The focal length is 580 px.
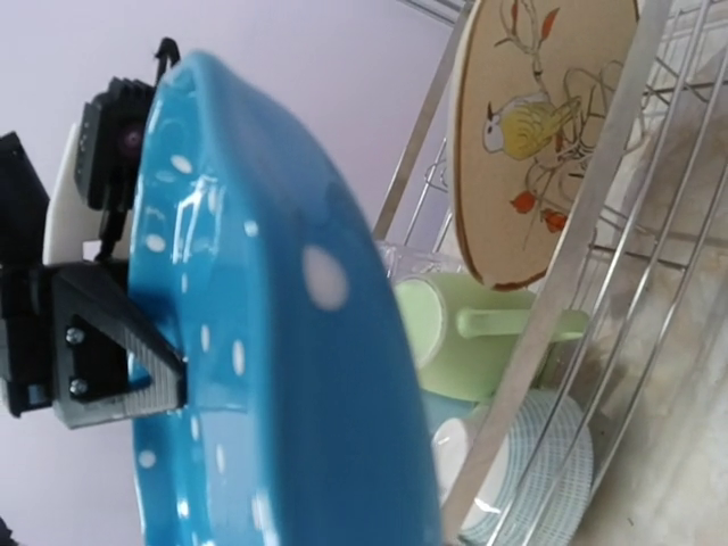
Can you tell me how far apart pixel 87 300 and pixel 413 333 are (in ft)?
0.61

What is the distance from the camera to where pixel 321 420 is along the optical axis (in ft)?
0.20

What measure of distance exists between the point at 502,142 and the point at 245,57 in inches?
19.59

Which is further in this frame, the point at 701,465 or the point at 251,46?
the point at 251,46

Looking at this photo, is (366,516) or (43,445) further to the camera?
(43,445)

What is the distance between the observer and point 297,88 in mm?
701

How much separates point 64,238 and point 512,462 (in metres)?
0.24

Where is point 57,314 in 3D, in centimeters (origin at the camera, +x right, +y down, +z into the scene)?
(-12.0, 1.6, 21.6)

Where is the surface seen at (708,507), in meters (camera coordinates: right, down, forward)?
(0.163, 0.109, 0.235)

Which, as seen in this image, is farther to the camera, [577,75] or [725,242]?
[577,75]

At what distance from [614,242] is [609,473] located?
15.5 centimetres

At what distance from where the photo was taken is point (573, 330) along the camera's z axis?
316 mm

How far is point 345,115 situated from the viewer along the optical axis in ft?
2.35

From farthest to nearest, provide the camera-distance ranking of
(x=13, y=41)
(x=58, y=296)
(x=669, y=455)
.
(x=13, y=41) → (x=669, y=455) → (x=58, y=296)

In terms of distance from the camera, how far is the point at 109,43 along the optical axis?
0.65 meters

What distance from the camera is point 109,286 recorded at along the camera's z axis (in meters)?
0.21

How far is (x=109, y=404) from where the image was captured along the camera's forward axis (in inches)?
8.22

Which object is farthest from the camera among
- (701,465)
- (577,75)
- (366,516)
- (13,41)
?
(13,41)

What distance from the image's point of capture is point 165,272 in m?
0.20

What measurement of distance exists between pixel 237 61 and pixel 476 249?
1.690ft

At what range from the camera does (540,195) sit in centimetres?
32.0

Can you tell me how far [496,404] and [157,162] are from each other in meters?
0.17

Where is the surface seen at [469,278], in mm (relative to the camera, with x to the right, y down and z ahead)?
(63, 2, 325)
